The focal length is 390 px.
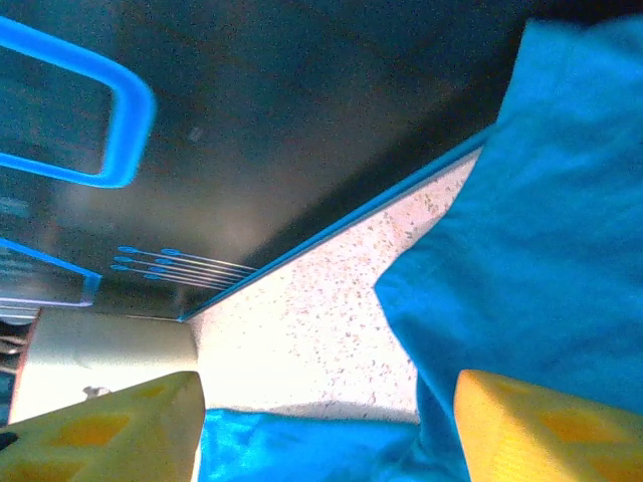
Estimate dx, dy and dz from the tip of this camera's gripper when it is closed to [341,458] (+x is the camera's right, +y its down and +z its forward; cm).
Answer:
(1.0, 9.6, 14.6)

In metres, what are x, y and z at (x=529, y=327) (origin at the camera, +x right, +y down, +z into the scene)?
(0.082, 0.033, 0.155)

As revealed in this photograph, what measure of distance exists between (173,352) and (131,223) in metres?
0.272

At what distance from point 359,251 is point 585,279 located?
14.4cm

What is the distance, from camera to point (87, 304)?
63.1 cm

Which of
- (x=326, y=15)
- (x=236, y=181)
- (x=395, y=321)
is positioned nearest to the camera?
(x=326, y=15)

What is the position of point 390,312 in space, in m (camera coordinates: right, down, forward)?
(0.035, 0.035, 0.204)

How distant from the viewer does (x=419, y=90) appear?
0.183 metres

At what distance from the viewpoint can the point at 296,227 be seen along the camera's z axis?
1.096 ft

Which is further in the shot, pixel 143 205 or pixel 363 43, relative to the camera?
pixel 143 205

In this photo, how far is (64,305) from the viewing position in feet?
2.096

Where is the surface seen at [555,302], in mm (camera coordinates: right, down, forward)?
(89, 22, 149)

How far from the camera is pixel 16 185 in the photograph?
273 millimetres

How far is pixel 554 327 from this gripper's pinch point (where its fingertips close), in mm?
101

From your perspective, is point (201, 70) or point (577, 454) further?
point (201, 70)

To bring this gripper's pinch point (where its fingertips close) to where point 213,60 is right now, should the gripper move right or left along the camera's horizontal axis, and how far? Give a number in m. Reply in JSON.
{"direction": "left", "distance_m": 0.049}

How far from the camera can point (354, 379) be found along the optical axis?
0.811ft

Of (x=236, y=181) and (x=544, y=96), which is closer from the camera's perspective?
(x=544, y=96)

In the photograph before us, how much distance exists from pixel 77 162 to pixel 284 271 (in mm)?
182

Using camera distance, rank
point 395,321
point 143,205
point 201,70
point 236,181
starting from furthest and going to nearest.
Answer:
1. point 143,205
2. point 236,181
3. point 395,321
4. point 201,70

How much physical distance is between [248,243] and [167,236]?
0.242 ft

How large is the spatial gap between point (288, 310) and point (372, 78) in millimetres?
215

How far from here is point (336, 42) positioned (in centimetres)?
15.9

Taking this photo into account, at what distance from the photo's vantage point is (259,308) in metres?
0.395

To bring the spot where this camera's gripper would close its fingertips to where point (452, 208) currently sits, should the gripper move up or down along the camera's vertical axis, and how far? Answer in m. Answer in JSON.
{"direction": "up", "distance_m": 0.053}

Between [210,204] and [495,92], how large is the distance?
0.207m

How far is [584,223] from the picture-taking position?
145 mm
